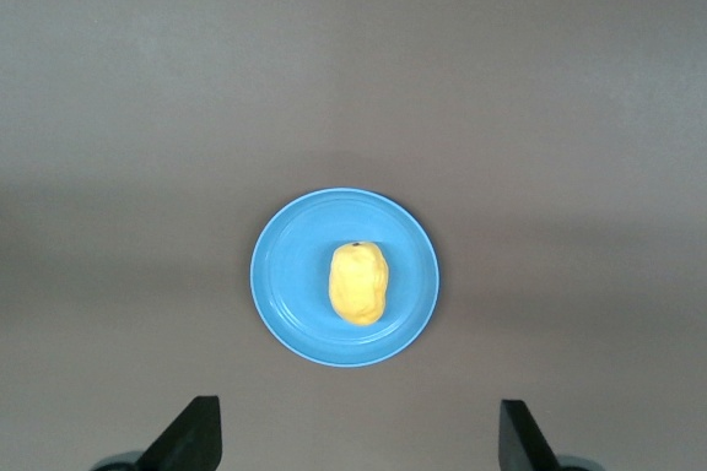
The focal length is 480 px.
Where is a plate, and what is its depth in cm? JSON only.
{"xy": [298, 242], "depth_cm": 50.7}
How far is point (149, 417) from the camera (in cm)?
56.5
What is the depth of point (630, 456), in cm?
56.7
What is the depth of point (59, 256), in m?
0.520
